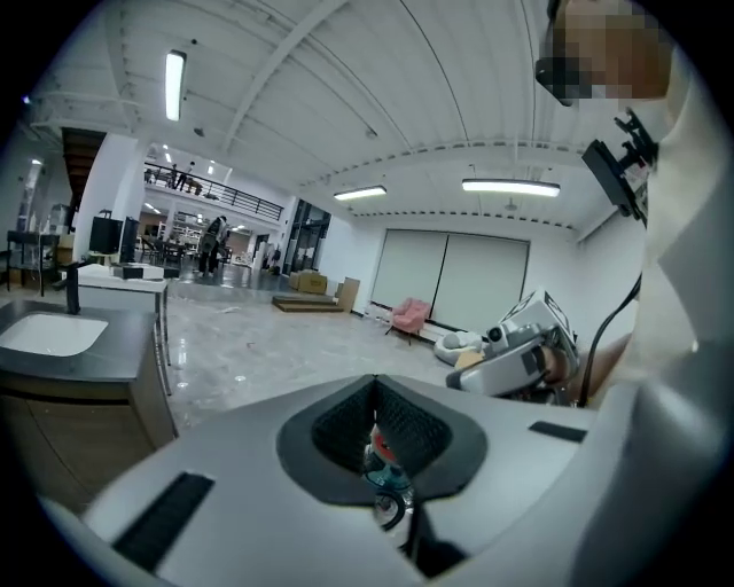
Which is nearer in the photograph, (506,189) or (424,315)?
(506,189)

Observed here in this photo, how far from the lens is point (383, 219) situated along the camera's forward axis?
4.644m

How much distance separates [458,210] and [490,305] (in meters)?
2.102

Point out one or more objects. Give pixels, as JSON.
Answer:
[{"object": "red vacuum", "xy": [380, 446]}]

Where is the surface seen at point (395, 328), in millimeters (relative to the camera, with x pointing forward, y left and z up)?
(4068, -611, -871)

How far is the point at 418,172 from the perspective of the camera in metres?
2.357

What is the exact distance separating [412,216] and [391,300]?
88.27 inches

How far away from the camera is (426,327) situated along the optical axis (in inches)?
145.68

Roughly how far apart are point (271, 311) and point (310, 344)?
5.066 feet

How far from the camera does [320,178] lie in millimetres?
3180

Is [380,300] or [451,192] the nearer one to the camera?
[451,192]

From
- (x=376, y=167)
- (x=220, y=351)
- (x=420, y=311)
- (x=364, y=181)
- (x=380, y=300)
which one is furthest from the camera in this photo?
(x=380, y=300)

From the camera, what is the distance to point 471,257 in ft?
11.146

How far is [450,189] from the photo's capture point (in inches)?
102.96

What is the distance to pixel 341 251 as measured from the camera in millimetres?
5497

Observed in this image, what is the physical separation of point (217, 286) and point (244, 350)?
222.5 centimetres

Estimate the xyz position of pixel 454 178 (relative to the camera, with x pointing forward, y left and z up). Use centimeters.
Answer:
(225.0, -131.9, 176.8)

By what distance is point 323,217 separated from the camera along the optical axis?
21.793 ft
